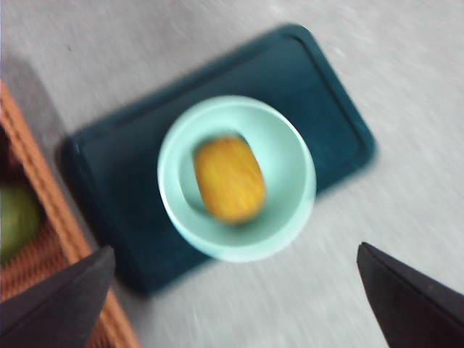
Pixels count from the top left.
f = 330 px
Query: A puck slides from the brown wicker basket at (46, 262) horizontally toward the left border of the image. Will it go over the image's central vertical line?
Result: No
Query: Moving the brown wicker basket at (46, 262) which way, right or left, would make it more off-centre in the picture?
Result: Left
